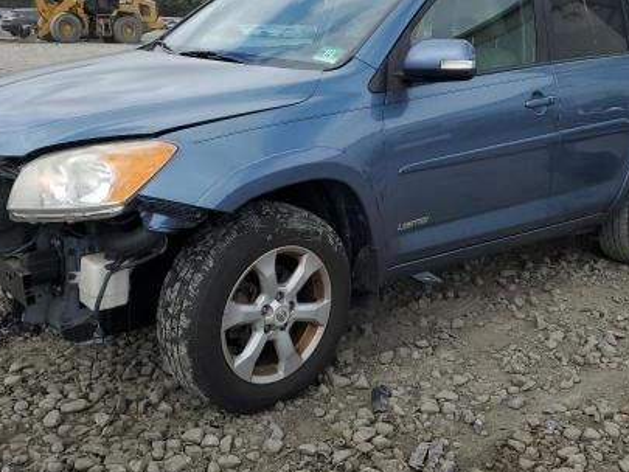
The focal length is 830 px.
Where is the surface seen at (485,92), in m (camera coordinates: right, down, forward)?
(0.78, -0.66, 3.78)

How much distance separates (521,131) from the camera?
12.9ft

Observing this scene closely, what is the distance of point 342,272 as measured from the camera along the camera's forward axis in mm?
3300

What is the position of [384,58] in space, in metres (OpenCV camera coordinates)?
(0.29, -0.74, 3.41)

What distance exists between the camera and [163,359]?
3085 millimetres

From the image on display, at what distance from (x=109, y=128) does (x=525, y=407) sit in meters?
1.95

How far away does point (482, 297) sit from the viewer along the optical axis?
4468mm

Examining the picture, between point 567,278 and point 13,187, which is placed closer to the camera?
point 13,187

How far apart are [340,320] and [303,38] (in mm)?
1278

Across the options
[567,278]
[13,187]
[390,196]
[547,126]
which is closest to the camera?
[13,187]

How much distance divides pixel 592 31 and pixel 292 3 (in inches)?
66.8

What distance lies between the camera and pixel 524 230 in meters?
4.13

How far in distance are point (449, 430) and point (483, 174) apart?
48.2 inches

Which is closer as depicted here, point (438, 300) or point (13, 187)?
point (13, 187)

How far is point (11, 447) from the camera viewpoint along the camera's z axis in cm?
297

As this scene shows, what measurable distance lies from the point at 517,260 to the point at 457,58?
6.80ft

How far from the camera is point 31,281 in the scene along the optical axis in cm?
289

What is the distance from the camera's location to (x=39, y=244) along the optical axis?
9.71 feet

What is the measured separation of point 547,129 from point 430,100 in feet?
2.72

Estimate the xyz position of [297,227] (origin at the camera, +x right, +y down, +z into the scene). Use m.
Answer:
(-0.06, -0.03, 3.10)

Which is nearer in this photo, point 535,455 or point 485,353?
point 535,455

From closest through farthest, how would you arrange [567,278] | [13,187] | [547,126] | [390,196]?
[13,187], [390,196], [547,126], [567,278]

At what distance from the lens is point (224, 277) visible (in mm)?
2916
